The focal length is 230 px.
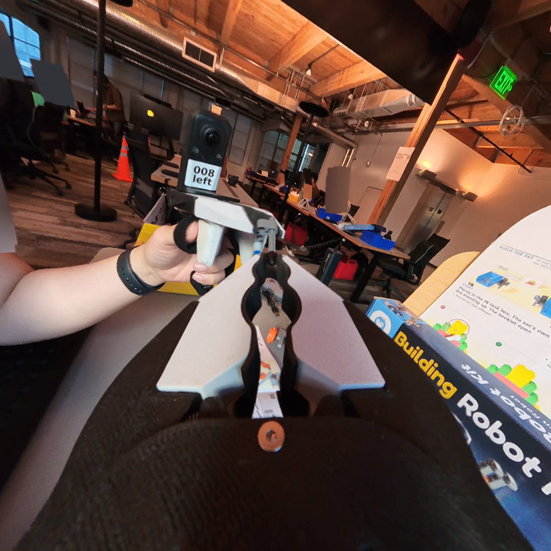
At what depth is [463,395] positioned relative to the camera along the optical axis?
0.801ft

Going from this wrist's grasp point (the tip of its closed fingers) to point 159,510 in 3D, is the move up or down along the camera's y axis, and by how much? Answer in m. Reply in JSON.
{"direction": "down", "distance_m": 0.054}

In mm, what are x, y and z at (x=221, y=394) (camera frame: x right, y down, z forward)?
(-15, 34, 67)

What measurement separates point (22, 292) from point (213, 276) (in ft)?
0.83

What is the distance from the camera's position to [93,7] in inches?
161.19

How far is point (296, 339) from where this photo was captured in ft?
0.26

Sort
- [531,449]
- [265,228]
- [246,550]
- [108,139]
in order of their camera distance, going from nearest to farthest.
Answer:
[246,550]
[265,228]
[531,449]
[108,139]

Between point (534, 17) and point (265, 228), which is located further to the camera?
point (534, 17)

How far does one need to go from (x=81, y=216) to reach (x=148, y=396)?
125.84 inches

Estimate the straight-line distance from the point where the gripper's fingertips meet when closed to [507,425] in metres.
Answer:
0.27

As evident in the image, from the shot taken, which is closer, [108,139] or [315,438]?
[315,438]

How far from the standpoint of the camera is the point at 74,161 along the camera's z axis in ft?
14.51

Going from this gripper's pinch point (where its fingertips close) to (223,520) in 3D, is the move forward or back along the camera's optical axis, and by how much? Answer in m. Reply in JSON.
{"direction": "back", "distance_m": 0.114}

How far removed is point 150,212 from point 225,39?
548.2 centimetres

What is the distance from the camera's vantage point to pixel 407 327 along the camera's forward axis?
0.32 meters

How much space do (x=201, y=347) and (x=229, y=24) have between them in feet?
20.18

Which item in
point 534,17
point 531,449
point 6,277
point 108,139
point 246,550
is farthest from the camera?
point 108,139

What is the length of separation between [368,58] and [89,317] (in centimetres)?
342.9

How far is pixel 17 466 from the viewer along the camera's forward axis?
24.1cm

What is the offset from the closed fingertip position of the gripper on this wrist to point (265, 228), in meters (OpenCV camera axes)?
(-0.006, -0.021, 0.015)

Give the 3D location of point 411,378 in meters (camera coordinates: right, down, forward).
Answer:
(0.039, 0.029, 0.066)

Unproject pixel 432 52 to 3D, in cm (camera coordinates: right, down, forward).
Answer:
(176.5, -250.7, 259.8)

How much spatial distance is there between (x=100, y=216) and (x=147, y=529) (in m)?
3.15

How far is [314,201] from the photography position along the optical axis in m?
4.11

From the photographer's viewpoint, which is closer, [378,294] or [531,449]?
[531,449]

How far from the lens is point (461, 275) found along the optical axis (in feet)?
1.30

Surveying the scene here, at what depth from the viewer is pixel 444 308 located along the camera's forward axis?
0.40 metres
